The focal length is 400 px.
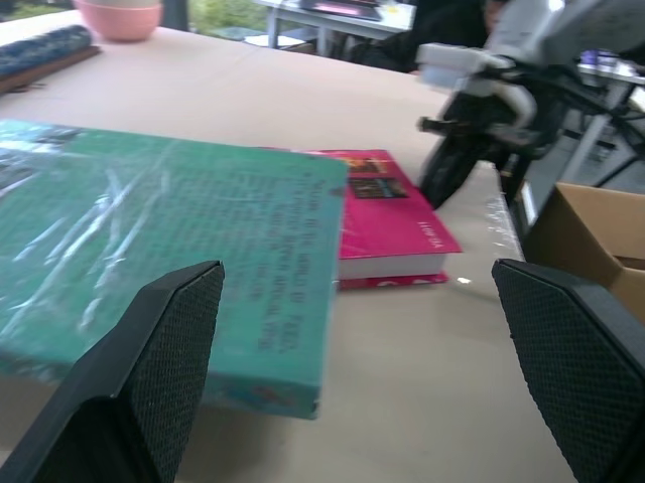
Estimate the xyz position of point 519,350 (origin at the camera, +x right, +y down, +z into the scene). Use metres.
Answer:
(0.045, 0.025, 0.090)

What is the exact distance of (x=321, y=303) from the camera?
16.2 centimetres

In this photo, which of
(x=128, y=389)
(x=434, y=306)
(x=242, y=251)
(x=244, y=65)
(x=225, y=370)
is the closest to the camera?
(x=128, y=389)

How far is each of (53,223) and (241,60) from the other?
1.663 ft

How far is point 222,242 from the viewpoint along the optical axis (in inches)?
7.42

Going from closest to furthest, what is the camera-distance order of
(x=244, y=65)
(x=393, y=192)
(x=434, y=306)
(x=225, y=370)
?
(x=225, y=370)
(x=434, y=306)
(x=393, y=192)
(x=244, y=65)

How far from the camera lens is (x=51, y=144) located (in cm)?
24.3

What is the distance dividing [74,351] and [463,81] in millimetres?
281

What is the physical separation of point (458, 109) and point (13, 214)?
281 millimetres

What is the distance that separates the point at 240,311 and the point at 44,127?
210mm

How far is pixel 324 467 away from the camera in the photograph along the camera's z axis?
15.6 cm

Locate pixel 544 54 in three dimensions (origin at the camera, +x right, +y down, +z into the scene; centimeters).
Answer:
(16.9, -14.5, 29.8)

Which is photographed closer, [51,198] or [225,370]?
[225,370]

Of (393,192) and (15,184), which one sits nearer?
(15,184)

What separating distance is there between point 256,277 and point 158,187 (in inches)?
3.54

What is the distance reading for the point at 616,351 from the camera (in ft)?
0.20

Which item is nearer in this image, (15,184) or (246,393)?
(246,393)

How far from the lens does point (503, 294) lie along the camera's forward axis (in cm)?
9.8

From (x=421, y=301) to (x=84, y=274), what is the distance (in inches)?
7.11

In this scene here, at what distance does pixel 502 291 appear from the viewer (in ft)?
0.32

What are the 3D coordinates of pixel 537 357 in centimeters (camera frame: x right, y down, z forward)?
(4.5, 2.4, 8.2)

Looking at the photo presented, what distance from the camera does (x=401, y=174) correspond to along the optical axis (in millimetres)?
328

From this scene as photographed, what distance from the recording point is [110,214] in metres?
0.20
